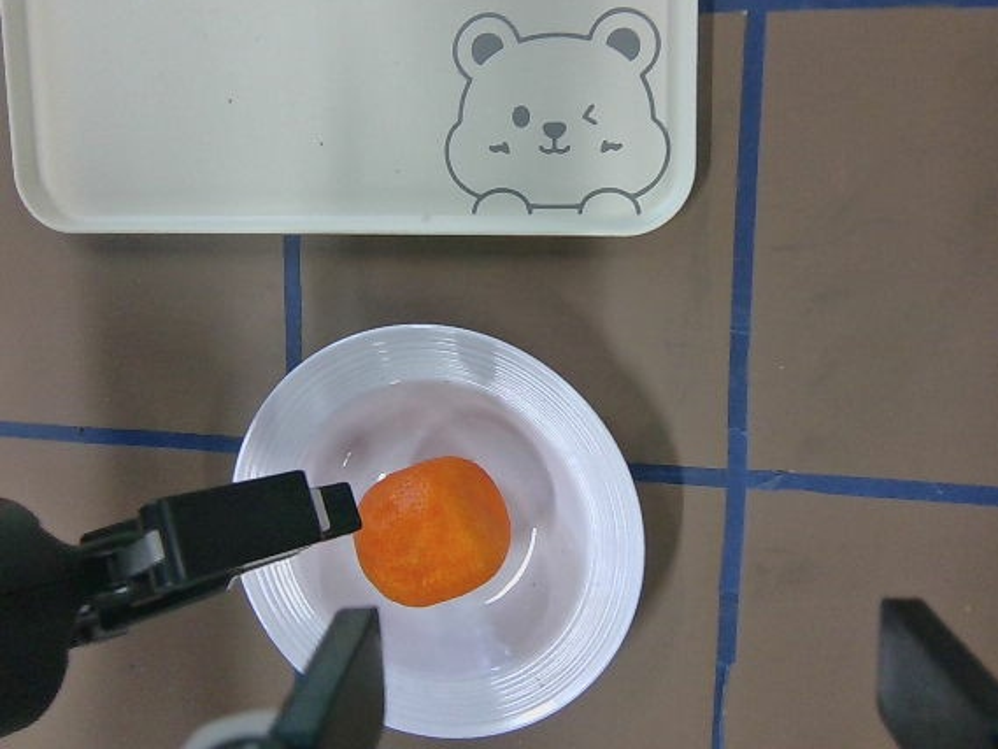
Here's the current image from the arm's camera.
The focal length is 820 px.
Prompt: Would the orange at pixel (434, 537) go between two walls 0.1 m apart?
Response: yes

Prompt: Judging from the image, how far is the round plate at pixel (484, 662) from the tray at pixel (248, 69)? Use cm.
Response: approximately 34.3 cm

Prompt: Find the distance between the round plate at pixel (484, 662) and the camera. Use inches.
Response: approximately 17.4 in

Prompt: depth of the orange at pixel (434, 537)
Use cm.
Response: approximately 38.3 cm

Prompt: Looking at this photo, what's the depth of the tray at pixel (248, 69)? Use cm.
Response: approximately 43.5 cm

